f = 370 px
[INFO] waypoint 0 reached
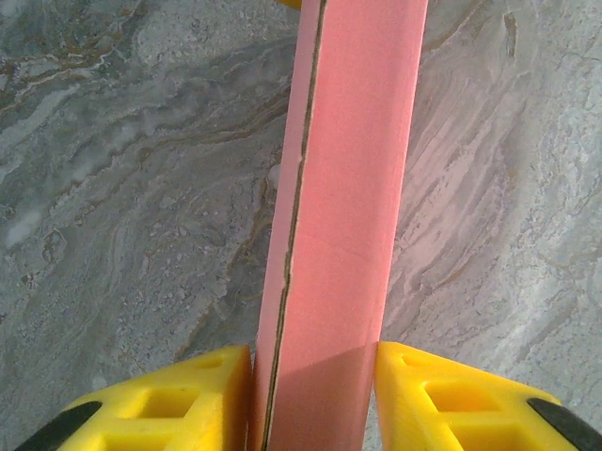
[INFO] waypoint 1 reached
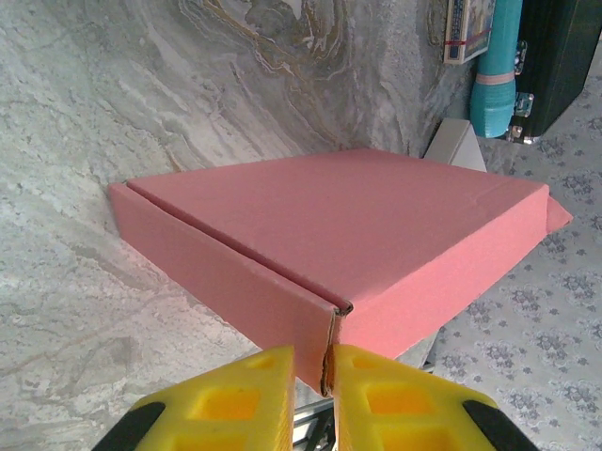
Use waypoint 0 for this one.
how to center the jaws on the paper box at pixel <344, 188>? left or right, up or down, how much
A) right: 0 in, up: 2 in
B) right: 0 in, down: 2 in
A
